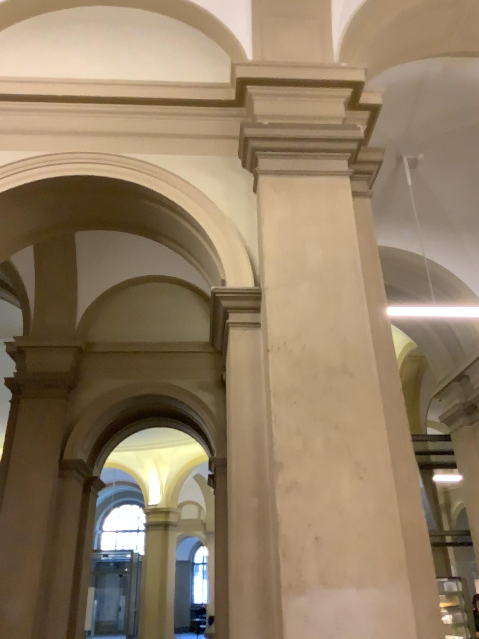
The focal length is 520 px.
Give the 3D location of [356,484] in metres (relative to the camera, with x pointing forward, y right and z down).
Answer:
(2.32, 0.52, 0.76)

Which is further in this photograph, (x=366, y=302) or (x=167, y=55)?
(x=167, y=55)

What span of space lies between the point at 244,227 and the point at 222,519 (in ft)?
5.40

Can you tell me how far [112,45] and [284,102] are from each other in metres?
1.48

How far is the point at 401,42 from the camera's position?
4.20 m

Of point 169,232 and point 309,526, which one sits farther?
point 169,232

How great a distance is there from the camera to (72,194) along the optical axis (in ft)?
11.2

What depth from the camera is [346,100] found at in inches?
138

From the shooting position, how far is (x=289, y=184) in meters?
3.07

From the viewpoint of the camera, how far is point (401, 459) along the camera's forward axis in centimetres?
258

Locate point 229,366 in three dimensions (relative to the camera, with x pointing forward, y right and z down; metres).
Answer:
(2.80, -0.05, 0.29)

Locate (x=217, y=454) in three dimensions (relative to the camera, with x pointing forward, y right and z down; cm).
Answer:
(261, -11, 70)

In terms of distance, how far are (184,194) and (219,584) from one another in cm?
217

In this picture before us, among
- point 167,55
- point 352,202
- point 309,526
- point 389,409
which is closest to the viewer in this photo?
point 309,526

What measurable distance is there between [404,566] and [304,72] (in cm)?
290

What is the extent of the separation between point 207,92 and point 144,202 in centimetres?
88

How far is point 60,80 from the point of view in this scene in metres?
3.50

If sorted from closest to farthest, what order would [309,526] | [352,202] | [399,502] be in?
[309,526], [399,502], [352,202]

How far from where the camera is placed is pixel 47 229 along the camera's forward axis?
11.8 ft

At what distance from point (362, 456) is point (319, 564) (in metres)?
0.49

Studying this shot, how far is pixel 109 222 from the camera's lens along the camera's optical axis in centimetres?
370

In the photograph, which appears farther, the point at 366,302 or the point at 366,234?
the point at 366,234

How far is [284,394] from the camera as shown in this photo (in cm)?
249
